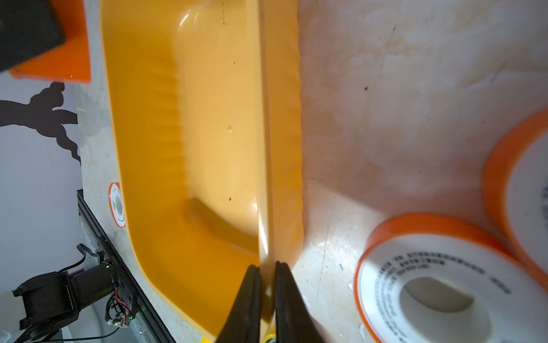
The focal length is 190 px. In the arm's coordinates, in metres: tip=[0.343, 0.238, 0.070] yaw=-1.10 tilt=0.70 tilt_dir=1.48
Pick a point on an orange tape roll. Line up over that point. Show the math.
Orange tape roll: pixel (421, 245)
Where the gripper would land: (292, 252)
Gap right in the picture: about 0.060 m
Gap up in the picture: about 0.019 m
Picture right, in the arm's axes = (cos(yaw), sin(yaw)) = (cos(-1.10), sin(-1.10)) = (0.454, -0.891)
Picture up, in the arm's axes = (-sin(yaw), cos(yaw)) = (0.891, 0.454)
Move = gap right * picture right + gap up * picture up = 0.060 * (0.454, -0.891) + 0.019 * (0.891, 0.454) = (0.044, -0.045) m
Target = tip + move = (0.343, 0.238) + (0.044, -0.045) = (0.387, 0.193) m
Length of the move = sqrt(0.044^2 + (-0.045)^2) = 0.063 m
Lined up already (within 0.02 m)? 0.063 >= 0.02, so no
